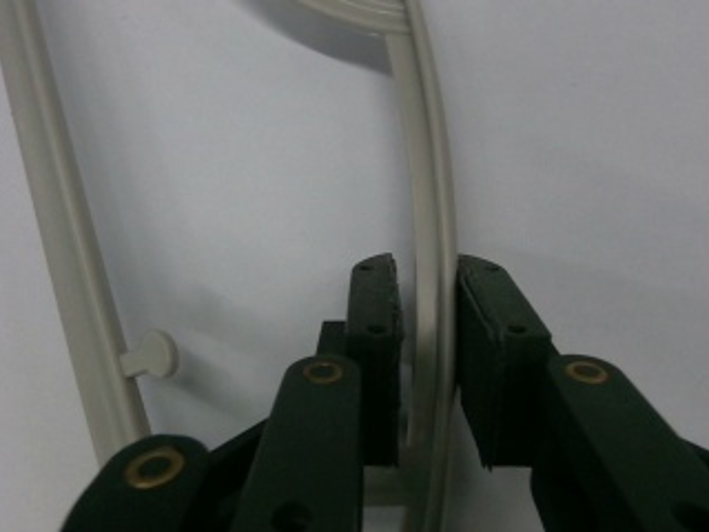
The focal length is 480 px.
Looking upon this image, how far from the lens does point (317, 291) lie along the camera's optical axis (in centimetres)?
11.3

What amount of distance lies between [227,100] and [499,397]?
10.0cm

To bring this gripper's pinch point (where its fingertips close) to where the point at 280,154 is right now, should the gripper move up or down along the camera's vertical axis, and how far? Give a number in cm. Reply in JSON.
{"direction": "up", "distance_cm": 3.4}

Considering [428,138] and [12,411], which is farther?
[12,411]

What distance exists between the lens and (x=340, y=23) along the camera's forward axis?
0.12m

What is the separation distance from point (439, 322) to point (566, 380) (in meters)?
0.03

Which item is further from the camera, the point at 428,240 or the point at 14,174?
the point at 14,174

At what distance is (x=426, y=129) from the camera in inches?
3.60

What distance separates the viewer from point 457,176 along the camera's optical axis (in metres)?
0.12

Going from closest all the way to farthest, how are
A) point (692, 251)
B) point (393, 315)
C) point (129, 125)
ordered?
point (393, 315) → point (692, 251) → point (129, 125)

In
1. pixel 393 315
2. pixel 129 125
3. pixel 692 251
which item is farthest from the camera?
pixel 129 125

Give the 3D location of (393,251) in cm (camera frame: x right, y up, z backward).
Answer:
(0.8, 0.3, -10.0)

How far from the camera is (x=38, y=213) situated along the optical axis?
0.319ft

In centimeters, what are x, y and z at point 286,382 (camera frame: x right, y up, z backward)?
(-0.9, -1.6, -6.6)

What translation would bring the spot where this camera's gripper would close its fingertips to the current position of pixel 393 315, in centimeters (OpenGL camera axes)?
(-0.9, -0.1, 3.6)

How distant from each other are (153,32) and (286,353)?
9.5 centimetres

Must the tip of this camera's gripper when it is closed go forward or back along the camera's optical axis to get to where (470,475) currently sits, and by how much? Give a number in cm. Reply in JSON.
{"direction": "back", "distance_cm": 2.6}

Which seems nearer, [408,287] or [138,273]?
[408,287]

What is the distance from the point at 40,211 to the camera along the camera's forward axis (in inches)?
3.82

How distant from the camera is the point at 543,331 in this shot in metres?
0.07

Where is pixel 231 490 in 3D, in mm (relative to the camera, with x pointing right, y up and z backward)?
(-15, -29, -62)

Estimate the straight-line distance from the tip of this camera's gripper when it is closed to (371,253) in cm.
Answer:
1.6

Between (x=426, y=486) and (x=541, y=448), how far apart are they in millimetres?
22

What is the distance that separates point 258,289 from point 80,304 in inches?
1.42

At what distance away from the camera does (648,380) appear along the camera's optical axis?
100 millimetres

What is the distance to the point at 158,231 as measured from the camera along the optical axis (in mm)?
121

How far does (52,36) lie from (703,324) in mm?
180
